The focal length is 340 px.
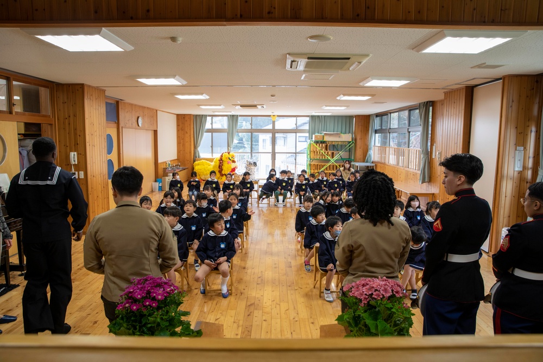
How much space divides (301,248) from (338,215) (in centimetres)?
83

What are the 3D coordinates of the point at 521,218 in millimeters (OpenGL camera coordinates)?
(3770, -573, -5145)

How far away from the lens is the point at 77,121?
237 inches

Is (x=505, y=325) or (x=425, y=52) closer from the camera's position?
(x=505, y=325)

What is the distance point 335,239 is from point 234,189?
3.53 m

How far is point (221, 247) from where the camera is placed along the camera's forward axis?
3.87 metres

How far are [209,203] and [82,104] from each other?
281cm

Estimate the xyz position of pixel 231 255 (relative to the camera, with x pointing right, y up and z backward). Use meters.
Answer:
(-0.46, -0.85, -3.90)

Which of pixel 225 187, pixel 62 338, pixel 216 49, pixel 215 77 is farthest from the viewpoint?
pixel 225 187

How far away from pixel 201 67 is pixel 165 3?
1966 millimetres

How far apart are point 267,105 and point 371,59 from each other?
6.03m

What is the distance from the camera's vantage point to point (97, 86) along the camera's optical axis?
6277mm

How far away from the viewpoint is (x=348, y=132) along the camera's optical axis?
14.1 metres

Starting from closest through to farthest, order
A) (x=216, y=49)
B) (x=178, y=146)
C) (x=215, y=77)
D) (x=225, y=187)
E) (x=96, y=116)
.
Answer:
(x=216, y=49), (x=215, y=77), (x=96, y=116), (x=225, y=187), (x=178, y=146)

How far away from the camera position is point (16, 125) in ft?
16.3

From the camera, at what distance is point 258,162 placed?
48.8 ft

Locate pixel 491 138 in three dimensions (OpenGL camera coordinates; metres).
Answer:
(3.50, 0.68, -5.45)

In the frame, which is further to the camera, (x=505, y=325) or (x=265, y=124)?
(x=265, y=124)

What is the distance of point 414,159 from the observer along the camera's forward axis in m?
9.50

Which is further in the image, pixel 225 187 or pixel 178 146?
pixel 178 146

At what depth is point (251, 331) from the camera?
3148mm

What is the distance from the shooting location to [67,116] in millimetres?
5977

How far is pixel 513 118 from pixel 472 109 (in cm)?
126
